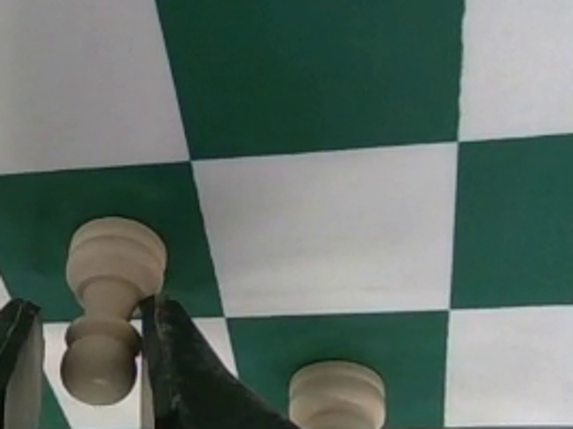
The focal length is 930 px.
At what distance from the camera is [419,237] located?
146 millimetres

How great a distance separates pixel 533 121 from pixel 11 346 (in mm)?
75

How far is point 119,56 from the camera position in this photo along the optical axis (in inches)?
4.75

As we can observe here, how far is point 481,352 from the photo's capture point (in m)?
0.17

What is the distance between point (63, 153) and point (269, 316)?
48 mm

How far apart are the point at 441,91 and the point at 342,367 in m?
0.06

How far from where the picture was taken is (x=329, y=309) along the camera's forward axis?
16.0cm

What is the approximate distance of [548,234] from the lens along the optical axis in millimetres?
145

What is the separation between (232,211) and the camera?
14.2 cm

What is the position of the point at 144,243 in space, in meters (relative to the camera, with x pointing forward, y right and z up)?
(0.144, -0.022, -0.004)

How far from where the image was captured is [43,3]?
11.4 centimetres

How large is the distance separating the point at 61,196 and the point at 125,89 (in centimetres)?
2.5

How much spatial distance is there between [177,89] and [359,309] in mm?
55

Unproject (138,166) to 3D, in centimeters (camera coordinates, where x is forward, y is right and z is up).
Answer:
(13.6, -2.2, 0.7)

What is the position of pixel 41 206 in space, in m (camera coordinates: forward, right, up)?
(0.142, -0.038, 0.001)

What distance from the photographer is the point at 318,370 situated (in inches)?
6.69

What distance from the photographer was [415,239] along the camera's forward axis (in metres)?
0.15
